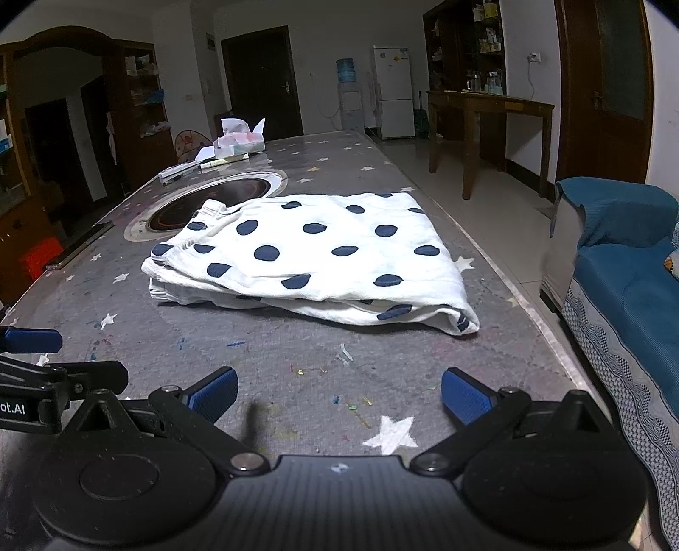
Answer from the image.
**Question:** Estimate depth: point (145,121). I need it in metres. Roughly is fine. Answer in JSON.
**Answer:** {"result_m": 3.0}

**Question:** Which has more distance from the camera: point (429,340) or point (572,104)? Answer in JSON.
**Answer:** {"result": "point (572,104)"}

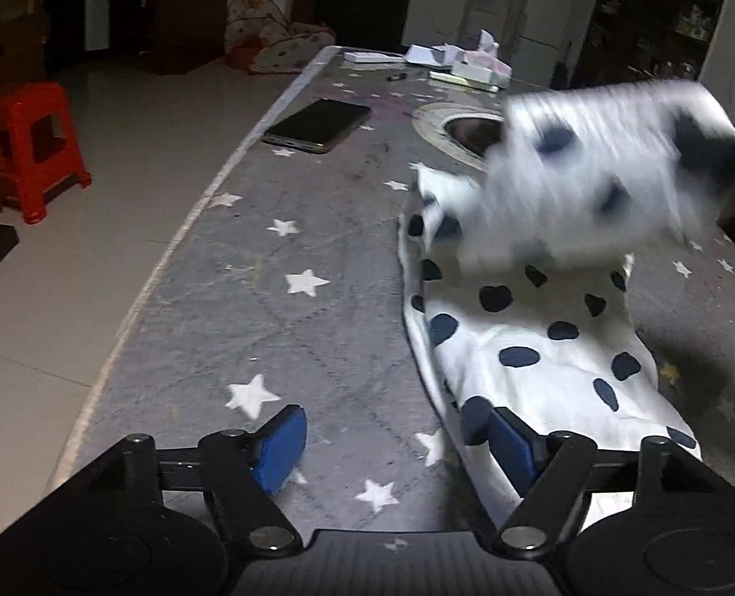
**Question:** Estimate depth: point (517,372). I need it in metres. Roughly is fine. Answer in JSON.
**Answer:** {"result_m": 0.2}

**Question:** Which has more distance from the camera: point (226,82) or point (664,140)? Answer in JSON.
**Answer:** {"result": "point (226,82)"}

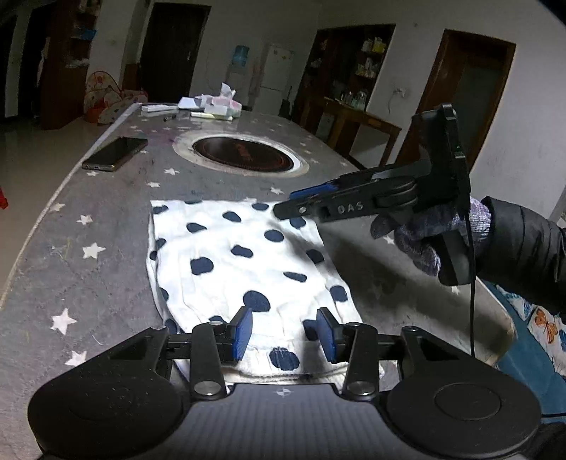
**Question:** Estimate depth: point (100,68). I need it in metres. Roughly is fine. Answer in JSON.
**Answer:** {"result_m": 2.4}

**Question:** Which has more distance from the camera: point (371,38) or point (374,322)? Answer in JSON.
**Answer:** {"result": "point (371,38)"}

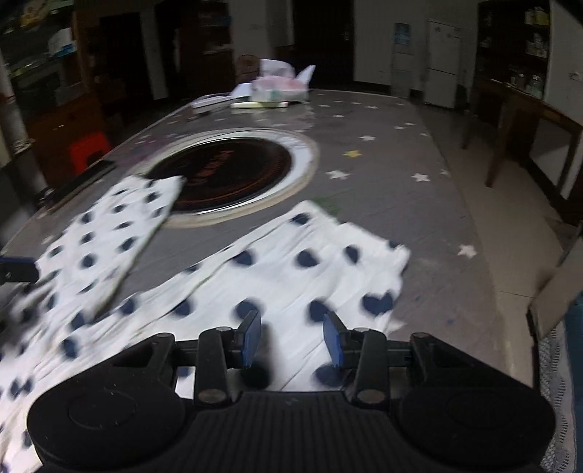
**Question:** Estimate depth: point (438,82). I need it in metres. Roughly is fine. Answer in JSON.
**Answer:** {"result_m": 3.0}

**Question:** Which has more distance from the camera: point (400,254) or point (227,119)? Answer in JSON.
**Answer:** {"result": "point (227,119)"}

